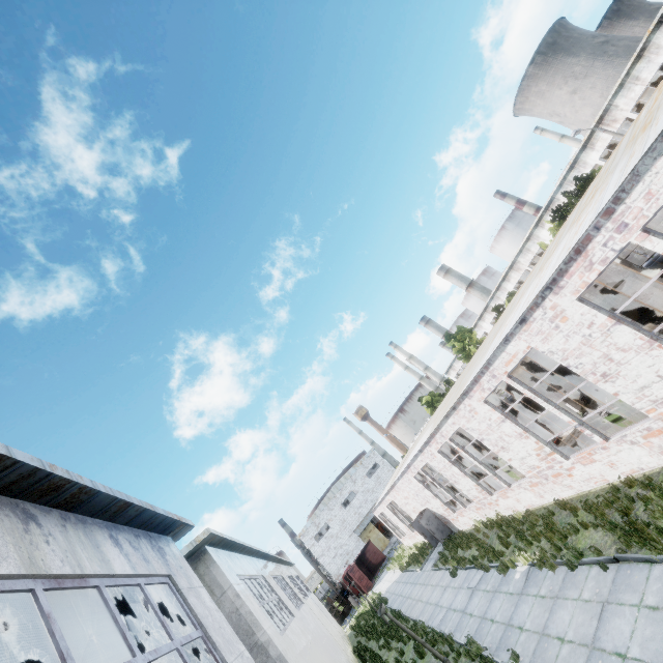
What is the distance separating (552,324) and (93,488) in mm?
10167

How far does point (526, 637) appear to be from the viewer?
9055 mm

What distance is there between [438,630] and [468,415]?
30.4 feet

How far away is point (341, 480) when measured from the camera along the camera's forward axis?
186 feet

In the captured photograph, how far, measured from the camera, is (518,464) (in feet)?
43.5

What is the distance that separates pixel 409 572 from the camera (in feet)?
88.6

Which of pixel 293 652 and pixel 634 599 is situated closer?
pixel 634 599

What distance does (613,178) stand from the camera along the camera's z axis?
7.03 m

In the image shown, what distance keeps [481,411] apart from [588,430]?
3.56m

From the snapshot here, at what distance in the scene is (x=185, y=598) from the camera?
5.69m

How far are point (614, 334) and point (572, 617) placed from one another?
22.8 feet

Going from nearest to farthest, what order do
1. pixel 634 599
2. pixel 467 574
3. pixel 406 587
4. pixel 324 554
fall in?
pixel 634 599, pixel 467 574, pixel 406 587, pixel 324 554

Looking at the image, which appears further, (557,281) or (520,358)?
(520,358)

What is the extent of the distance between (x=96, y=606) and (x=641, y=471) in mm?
13824

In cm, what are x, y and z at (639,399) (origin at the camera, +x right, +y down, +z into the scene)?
(764, 168, 822)

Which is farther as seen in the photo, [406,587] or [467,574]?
[406,587]

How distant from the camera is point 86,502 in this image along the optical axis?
458cm

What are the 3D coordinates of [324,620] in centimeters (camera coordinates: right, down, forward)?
(-48, 2068, 2377)

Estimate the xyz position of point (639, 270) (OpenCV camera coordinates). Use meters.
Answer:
(8.92, -1.75, 9.59)

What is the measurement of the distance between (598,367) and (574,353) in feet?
1.95

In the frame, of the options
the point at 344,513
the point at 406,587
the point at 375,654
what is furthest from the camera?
the point at 344,513

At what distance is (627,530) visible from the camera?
25.3 feet

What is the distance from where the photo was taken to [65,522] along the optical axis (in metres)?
4.20
